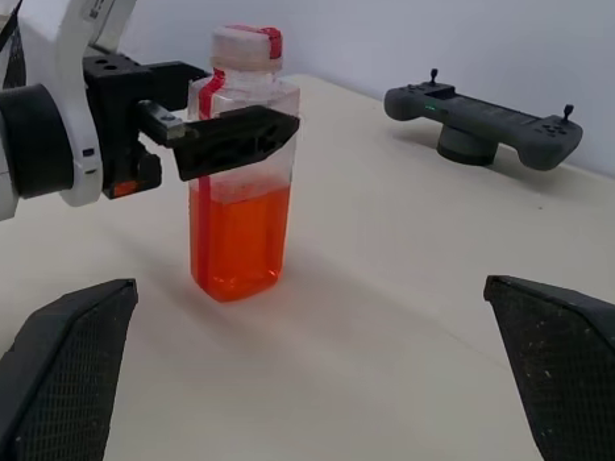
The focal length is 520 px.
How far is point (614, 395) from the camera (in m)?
0.067
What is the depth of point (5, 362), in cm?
6.8
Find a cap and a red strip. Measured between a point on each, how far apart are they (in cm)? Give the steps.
Cap: at (242, 48), depth: about 26.6 cm
Red strip: at (207, 94), depth: about 26.8 cm
Offset across the image: about 3.0 cm
Depth offset = 26.8 - 26.6 = 0.2 cm
Straight-line distance = sqrt(offset across the image^2 + depth offset^2) = sqrt(3.0^2 + 0.2^2) = 3.0 cm
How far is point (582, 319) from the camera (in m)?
0.075
